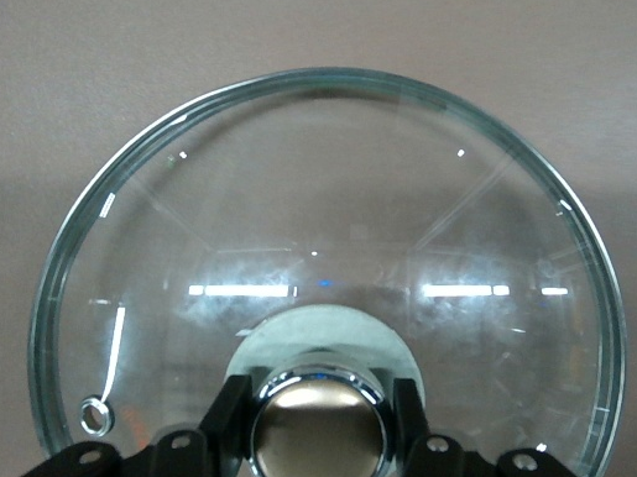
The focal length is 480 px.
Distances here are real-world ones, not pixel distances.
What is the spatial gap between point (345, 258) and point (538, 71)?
4.62 inches

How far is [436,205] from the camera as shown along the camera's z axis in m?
0.20

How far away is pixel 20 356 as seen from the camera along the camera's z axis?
0.773 feet

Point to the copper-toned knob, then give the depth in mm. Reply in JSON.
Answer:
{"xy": [319, 435], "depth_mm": 130}

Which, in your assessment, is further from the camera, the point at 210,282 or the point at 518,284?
the point at 210,282

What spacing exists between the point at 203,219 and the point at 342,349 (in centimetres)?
10.2

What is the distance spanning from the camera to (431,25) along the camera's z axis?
7.97 inches

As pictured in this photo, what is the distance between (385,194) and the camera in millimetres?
205

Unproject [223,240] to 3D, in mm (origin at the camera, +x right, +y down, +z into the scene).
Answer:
(-43, 1, 220)

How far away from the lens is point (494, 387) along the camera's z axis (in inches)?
8.34

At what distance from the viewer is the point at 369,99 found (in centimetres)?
20.1

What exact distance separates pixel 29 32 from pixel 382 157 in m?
0.16

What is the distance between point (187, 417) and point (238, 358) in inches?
3.64

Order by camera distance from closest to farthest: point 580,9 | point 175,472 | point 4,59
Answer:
point 175,472 → point 580,9 → point 4,59

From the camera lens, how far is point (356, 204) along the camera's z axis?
206mm

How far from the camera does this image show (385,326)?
0.504 feet

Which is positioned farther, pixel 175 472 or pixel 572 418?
pixel 572 418

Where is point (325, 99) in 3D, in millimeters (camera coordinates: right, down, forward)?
(3, -59, 202)
